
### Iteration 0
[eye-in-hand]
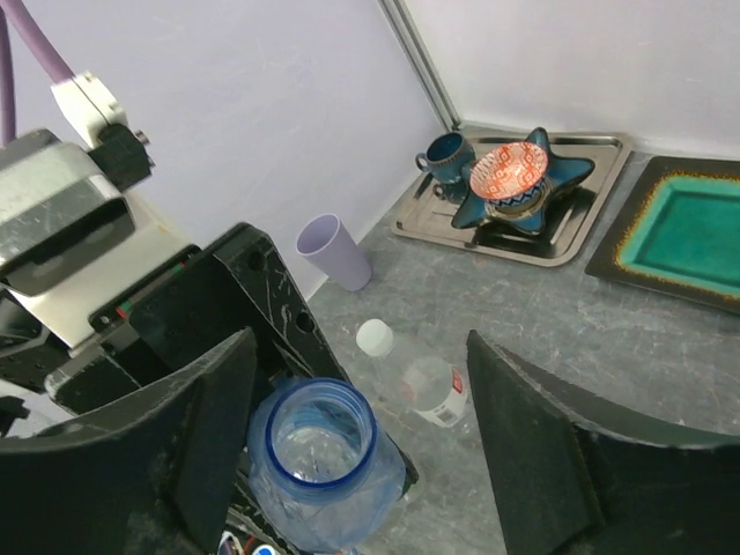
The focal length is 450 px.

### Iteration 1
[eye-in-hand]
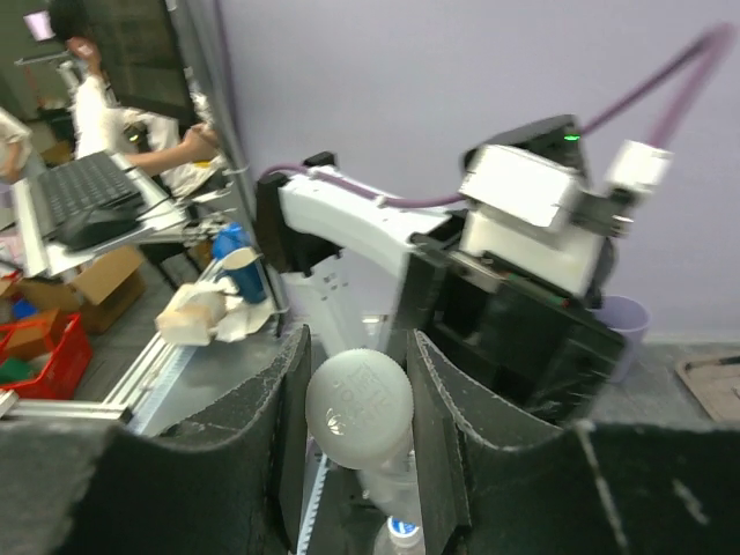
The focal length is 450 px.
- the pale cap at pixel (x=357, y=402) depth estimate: 5.0 in.
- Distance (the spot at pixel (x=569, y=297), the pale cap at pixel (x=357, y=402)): 4.8 in.
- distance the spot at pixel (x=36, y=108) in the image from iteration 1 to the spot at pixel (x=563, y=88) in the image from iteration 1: 184.6 in.
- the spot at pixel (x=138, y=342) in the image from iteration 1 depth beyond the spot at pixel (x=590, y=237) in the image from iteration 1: 84.0 in.
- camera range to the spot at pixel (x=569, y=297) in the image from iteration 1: 7.9 in.
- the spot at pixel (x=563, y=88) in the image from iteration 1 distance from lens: 25.5 in.
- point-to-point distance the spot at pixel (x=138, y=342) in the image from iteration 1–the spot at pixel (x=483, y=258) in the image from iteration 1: 96.7 in.
